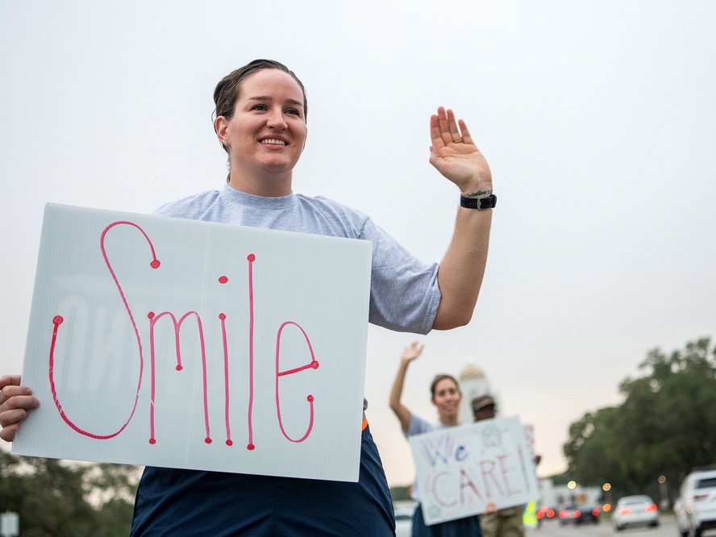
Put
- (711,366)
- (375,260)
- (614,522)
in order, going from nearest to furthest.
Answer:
(375,260)
(614,522)
(711,366)

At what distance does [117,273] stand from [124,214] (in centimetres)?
15

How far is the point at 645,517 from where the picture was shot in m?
39.8

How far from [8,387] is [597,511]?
78.8 m

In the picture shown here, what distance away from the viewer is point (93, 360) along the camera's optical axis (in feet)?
6.91

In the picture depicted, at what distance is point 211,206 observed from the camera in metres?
2.49

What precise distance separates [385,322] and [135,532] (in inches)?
32.5

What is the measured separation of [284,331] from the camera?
2175 millimetres

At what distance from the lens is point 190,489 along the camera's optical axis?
208 centimetres

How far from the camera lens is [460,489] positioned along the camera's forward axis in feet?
22.2

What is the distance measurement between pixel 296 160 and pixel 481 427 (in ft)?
16.4

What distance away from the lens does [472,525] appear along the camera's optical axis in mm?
6539

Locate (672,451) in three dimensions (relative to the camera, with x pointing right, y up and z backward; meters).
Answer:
(24.41, -14.16, -68.34)

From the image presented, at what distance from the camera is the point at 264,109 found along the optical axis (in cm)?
247

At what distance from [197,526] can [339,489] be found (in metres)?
0.34

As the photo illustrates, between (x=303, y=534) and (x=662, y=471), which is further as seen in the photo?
(x=662, y=471)

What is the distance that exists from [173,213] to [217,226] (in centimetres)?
29

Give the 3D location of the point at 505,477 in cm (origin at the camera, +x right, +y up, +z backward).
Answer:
(115, -164, -691)

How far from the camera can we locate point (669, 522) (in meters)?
45.3

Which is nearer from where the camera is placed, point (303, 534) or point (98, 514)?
point (303, 534)

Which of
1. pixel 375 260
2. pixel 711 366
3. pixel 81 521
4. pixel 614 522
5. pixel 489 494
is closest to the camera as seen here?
pixel 375 260

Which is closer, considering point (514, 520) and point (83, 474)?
point (514, 520)

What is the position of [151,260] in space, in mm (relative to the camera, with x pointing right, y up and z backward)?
(-512, 21, -2201)
